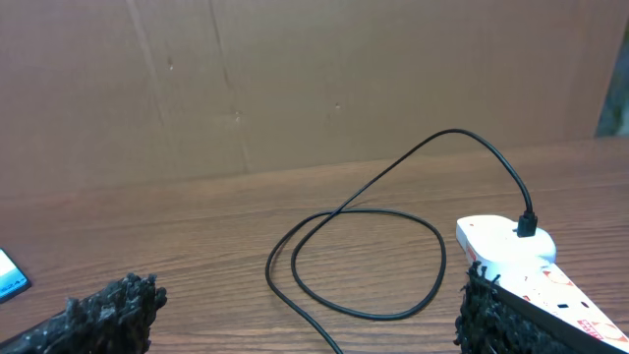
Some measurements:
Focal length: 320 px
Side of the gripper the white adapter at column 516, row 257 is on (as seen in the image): right
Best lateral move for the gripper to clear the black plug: left.
